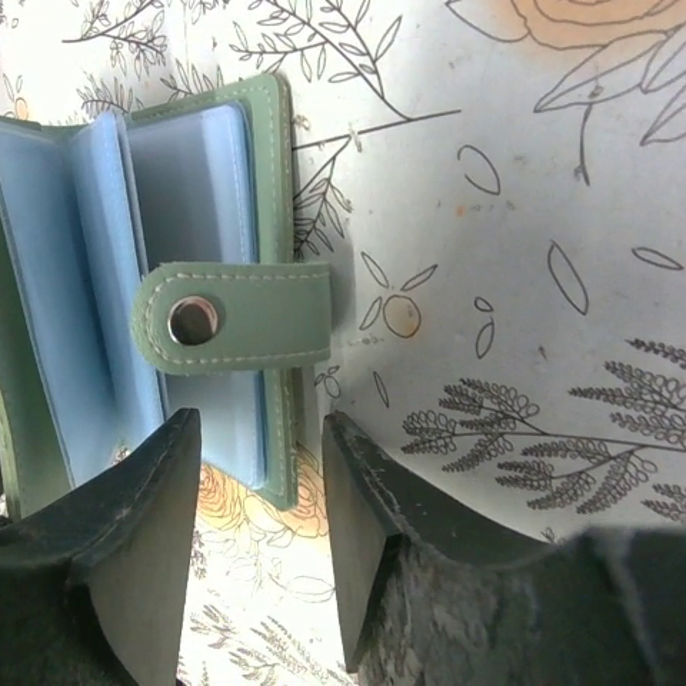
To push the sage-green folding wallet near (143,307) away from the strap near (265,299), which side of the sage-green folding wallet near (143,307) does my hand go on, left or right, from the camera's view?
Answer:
Right.
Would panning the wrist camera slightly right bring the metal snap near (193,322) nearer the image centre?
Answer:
No.
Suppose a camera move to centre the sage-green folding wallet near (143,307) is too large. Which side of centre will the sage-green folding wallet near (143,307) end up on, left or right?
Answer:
Right.
